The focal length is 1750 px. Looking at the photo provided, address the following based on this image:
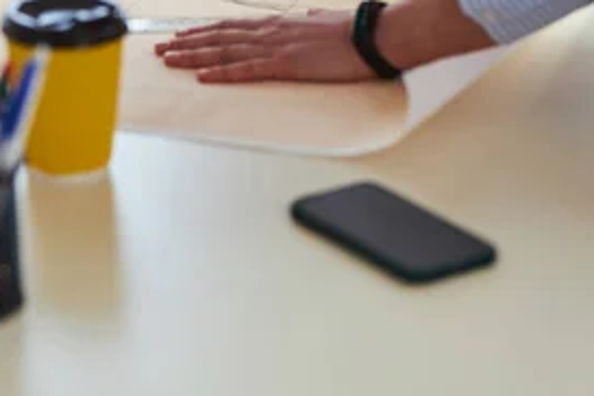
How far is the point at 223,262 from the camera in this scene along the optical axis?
1053mm

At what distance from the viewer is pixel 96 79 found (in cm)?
111

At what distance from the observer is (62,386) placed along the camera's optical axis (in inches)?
36.3

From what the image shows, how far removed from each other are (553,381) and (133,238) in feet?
0.94

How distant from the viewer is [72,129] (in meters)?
1.13

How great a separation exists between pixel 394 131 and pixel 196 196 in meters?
0.16

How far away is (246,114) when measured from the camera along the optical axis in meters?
1.25

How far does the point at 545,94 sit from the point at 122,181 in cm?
34

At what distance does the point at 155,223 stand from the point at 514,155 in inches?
10.3

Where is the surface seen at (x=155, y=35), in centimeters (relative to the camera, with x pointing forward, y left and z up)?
(138, 11, 13)

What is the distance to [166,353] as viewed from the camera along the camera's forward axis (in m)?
0.95

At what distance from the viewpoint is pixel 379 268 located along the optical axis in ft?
3.43

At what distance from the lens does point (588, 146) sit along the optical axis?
1.21 meters

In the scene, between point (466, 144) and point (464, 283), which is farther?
point (466, 144)

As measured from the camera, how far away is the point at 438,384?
928mm

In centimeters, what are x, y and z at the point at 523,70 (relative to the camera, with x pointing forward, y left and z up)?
(135, -17, 10)

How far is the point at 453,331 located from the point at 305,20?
0.41 metres

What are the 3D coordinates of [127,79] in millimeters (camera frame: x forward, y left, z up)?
(1293, 125, 88)

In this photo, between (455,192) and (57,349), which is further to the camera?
(455,192)

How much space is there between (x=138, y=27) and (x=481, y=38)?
0.97ft

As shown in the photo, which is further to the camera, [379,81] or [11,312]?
[379,81]
